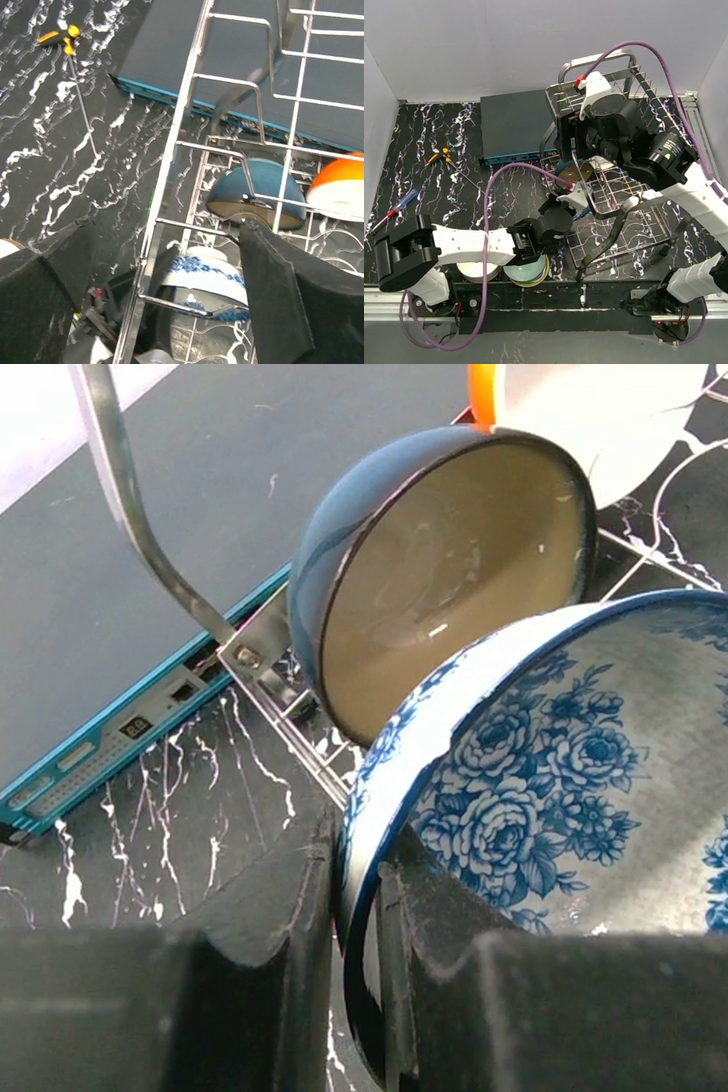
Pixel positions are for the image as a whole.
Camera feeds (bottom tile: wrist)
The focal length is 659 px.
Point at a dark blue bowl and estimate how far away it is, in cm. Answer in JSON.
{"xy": [448, 562], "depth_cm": 25.1}
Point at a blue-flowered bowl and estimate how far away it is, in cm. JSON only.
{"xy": [615, 774], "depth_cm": 17.2}
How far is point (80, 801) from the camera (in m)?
0.415
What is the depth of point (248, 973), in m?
0.045
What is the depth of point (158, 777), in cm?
39.8
